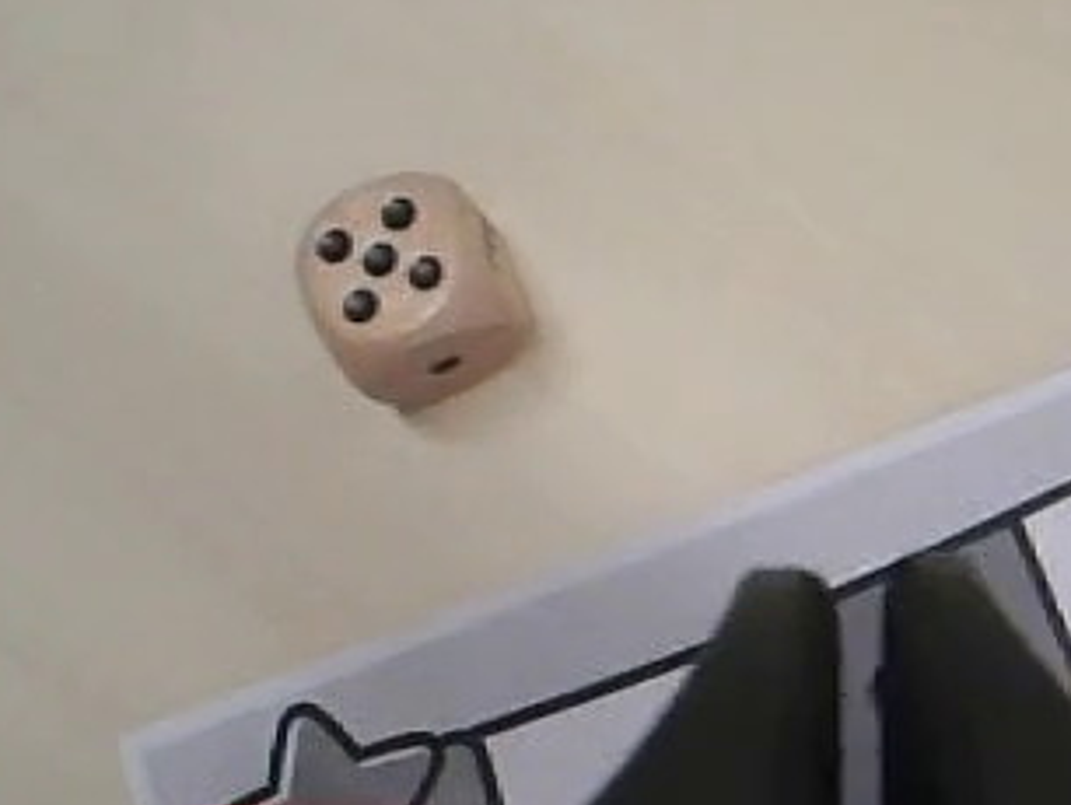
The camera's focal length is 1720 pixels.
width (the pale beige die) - 33 mm
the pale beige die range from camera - 270 mm
